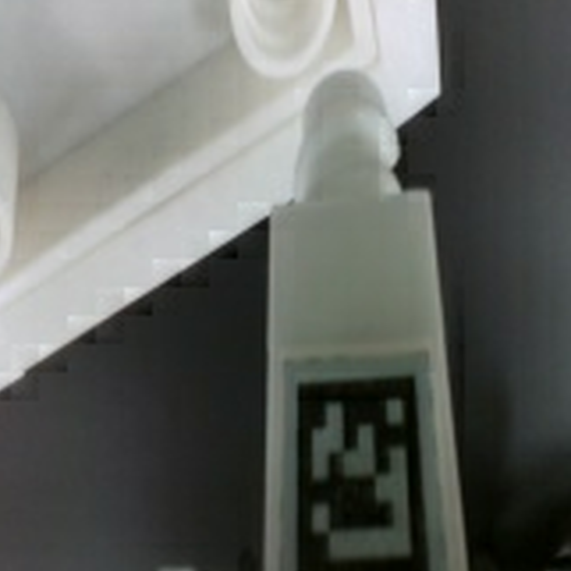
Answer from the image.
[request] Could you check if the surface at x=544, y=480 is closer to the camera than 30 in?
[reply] yes
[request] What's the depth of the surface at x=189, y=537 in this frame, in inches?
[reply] 14.6 in
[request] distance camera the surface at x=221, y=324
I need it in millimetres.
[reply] 283 mm
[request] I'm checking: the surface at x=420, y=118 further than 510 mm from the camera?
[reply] no
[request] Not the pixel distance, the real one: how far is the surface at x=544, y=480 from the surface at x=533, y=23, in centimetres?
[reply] 28.7 cm
